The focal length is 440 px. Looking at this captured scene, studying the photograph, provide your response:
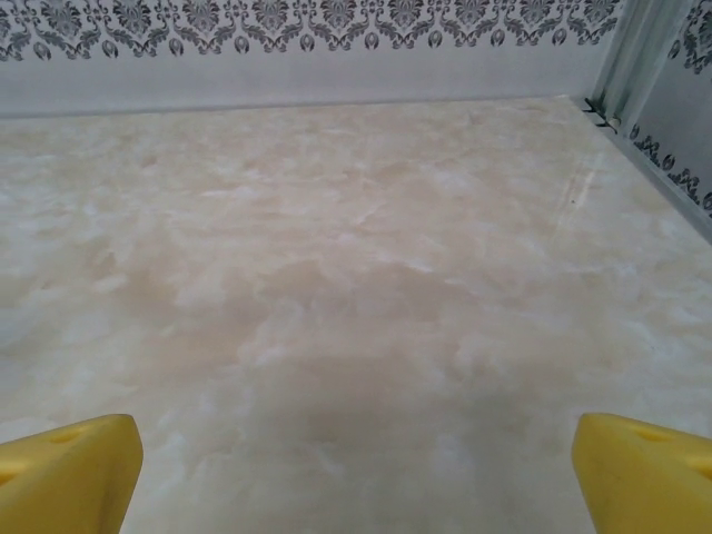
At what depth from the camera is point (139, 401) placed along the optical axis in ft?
0.639

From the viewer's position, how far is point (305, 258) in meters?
0.260

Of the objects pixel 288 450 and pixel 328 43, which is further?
pixel 328 43

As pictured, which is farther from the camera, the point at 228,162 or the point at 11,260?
the point at 228,162

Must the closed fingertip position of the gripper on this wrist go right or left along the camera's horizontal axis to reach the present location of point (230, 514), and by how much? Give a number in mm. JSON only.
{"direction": "left", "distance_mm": 48}

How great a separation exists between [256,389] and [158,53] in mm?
355

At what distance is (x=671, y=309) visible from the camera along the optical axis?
0.232 meters

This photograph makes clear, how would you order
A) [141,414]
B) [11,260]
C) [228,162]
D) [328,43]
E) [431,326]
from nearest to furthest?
[141,414], [431,326], [11,260], [228,162], [328,43]

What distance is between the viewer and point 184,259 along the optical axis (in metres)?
0.259

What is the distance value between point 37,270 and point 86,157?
0.422ft

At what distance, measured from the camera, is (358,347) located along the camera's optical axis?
0.216 metres

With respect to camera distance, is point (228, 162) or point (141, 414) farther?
point (228, 162)

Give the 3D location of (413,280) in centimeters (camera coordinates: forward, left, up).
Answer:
(24.7, -3.2, -0.5)

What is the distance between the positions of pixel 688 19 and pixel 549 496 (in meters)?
0.424

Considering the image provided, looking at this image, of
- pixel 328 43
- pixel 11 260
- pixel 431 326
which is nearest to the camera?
pixel 431 326

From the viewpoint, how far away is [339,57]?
41.8 centimetres

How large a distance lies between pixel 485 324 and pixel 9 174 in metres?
0.356

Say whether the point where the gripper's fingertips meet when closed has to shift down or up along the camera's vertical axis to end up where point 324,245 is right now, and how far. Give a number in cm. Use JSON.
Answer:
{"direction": "up", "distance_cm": 5.1}

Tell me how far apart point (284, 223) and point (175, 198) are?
84 millimetres

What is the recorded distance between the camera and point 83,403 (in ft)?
0.636

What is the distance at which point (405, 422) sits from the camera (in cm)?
18.8

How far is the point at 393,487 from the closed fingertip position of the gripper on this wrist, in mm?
91

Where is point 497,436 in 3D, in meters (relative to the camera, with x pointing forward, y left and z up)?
(0.183, -0.060, -0.069)

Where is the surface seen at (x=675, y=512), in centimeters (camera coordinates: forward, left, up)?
(6.6, -4.9, -3.7)

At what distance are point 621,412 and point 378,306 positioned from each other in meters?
0.121

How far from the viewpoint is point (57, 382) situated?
0.202 meters

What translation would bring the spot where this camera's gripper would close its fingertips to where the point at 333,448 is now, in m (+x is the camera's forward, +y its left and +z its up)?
(0.087, 0.010, -0.038)
